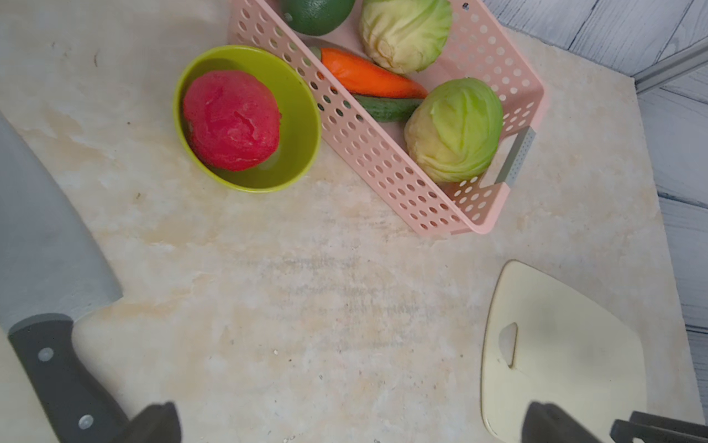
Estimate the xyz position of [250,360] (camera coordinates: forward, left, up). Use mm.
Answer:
(294, 82, -102)

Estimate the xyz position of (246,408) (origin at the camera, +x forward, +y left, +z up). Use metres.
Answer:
(0.288, 0.083, -0.133)

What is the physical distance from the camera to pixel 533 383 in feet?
1.425

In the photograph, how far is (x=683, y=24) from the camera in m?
0.605

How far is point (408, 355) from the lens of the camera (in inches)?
14.32

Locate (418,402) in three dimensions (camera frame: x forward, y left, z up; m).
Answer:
(0.360, -0.059, -0.159)

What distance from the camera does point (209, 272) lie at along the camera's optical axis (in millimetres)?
290

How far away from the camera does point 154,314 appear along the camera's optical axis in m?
0.268

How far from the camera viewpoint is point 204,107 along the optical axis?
24.5 cm

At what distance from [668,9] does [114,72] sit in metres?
0.752

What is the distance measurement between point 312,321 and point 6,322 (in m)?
0.208

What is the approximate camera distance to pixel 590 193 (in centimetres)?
56.0

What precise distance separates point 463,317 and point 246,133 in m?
0.285

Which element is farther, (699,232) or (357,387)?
(699,232)

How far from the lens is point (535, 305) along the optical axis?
0.460 metres

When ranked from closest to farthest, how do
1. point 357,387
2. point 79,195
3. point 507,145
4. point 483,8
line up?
point 79,195 < point 357,387 < point 483,8 < point 507,145

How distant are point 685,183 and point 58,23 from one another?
887 millimetres

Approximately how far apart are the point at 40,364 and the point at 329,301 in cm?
20.3

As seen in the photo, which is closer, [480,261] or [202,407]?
[202,407]

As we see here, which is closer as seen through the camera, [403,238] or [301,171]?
[301,171]

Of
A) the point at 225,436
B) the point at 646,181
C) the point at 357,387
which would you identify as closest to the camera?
the point at 225,436

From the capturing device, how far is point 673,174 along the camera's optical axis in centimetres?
67.1

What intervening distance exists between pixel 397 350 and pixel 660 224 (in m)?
0.557
